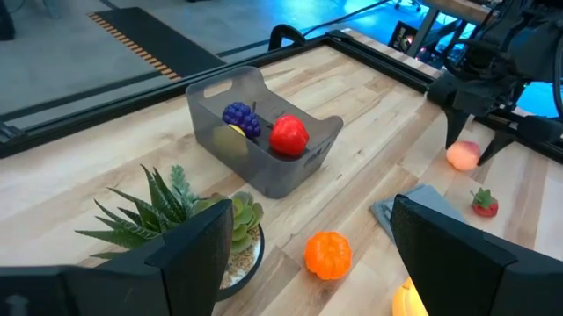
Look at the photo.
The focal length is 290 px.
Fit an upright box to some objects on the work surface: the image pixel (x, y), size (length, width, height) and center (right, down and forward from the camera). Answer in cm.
1. orange pumpkin: [328, 254]; [4.9, 4.3, 4.0]; [4.7, 11.4, 31.2] cm

